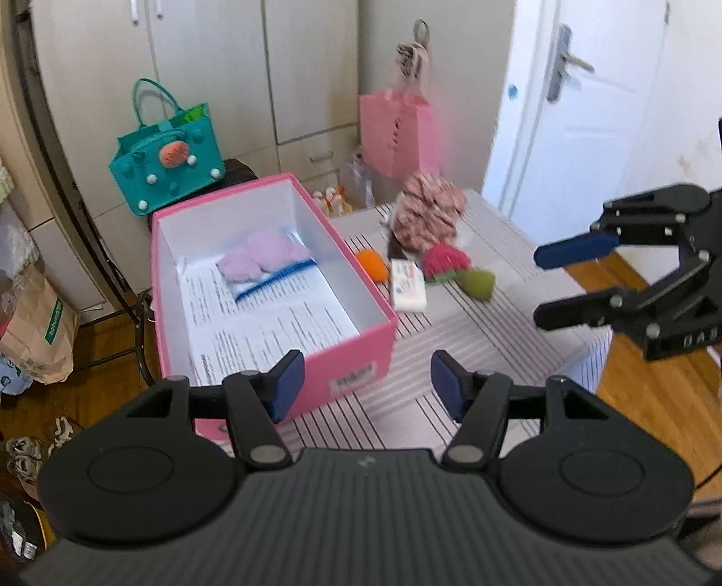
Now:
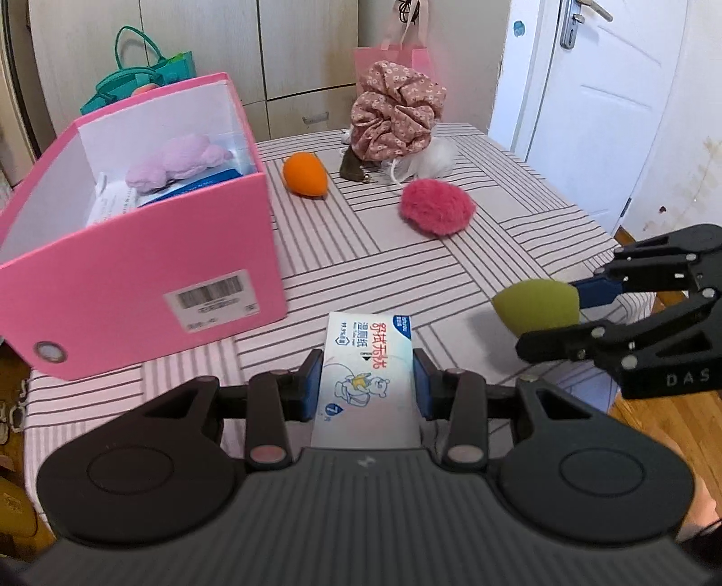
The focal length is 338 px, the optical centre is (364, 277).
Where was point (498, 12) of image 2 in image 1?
[494, 74]
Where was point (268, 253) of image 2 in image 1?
[390, 350]
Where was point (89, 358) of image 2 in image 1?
hidden
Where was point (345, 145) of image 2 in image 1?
[385, 228]
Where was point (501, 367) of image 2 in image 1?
hidden
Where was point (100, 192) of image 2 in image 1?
[182, 272]
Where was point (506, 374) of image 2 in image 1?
hidden
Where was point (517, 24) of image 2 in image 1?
[511, 89]
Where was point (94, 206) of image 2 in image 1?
[182, 286]
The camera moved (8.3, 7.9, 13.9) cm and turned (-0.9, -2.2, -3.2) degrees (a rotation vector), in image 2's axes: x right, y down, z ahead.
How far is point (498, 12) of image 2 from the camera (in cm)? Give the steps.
In image 1: (494, 74)
Lens distortion: too large to triangulate
Depth by eye ≈ 47.9 cm
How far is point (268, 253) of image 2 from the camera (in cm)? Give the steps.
In image 1: (390, 350)
Lens distortion: small
Corrected for the turn = (390, 350) rotated by (0.9, 2.2, 3.2) degrees = (399, 346)
Shift in x = 399 - 268 = 131 px
Pixels from centre = 399 - 364 = 35 px
Depth = (focal length * move right - pixels from centre * move ahead) / shift = (338 * 8.3 - 35 * 13.9) / 131 = (2805.4 - 486.5) / 131 = 2318.9 / 131 = 17.7 cm
